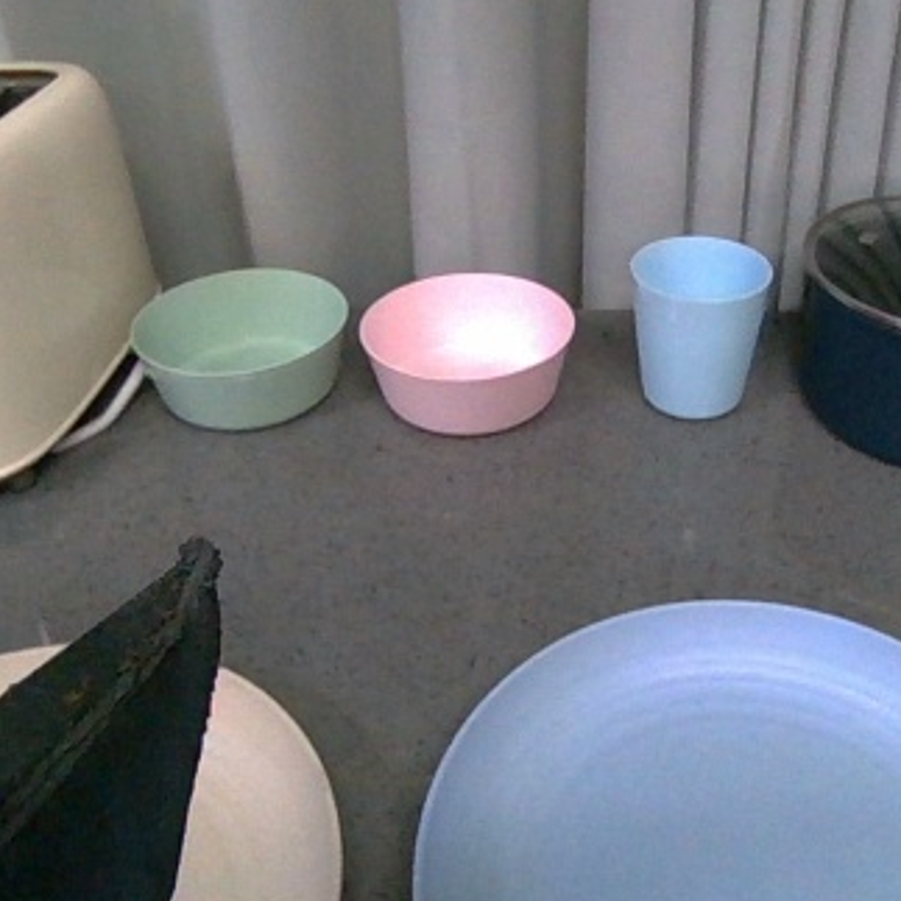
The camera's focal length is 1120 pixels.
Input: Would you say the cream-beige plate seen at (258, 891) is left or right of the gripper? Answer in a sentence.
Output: For alignment with the cream-beige plate seen at (258, 891), the direction of travel is left.
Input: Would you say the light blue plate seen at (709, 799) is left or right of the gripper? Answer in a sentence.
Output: For alignment with the light blue plate seen at (709, 799), the direction of travel is right.
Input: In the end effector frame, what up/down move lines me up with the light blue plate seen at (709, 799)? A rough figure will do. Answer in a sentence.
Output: From the hand camera's perspective, the light blue plate seen at (709, 799) is offset from the gripper centerline by 27 cm down.
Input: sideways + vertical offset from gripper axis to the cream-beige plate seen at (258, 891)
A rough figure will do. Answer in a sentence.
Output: To center the cream-beige plate seen at (258, 891) on the tool axis, the gripper moves 11 cm left and 26 cm down.
